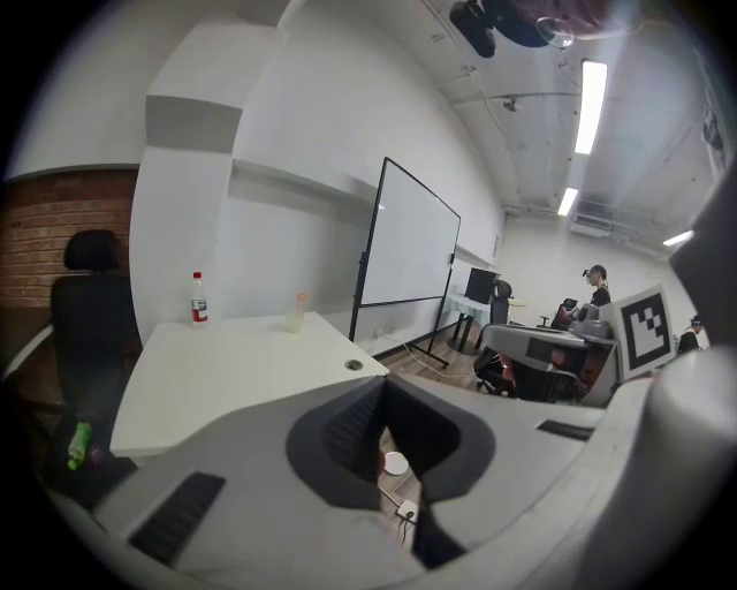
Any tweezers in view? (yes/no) No.
is there a whiteboard here
(yes/no) Yes.
Where along the depth axis is the spot at column 331, row 160, counting from the camera? (Unit: millimeters) Just the number. 811
Of the spot at column 318, row 309 and the spot at column 434, row 314, which sits deeper in the scene? spot at column 434, row 314
